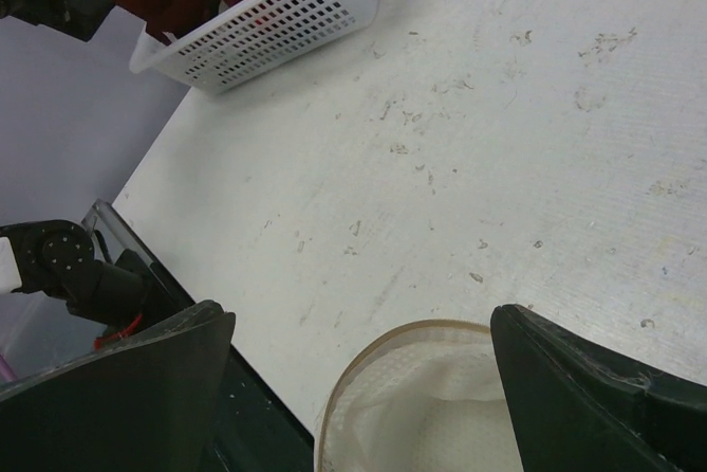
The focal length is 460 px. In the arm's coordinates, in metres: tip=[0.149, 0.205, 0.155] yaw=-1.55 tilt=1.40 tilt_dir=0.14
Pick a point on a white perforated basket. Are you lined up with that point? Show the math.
White perforated basket: pixel (264, 32)
Spot straight below the gripper: (476, 370)
Offset right in the image: about -0.196 m
Offset up in the image: about 0.392 m
Image right, in the arm's axes = (cos(yaw), sin(yaw)) = (cos(-1.55), sin(-1.55)) = (0.021, -1.000)
Image up, in the arm's axes = (-sin(yaw), cos(yaw)) = (1.000, 0.021)
Move = offset right * image right + offset up * image up = -0.196 * (0.021, -1.000) + 0.392 * (1.000, 0.021) = (0.388, 0.204) m
Target = tip + move = (0.149, 0.205) + (0.388, 0.204) = (0.537, 0.409) m
Length of the move = sqrt(0.388^2 + 0.204^2) = 0.438 m
Lined up (within 0.02 m)? 0.438 >= 0.02, so no
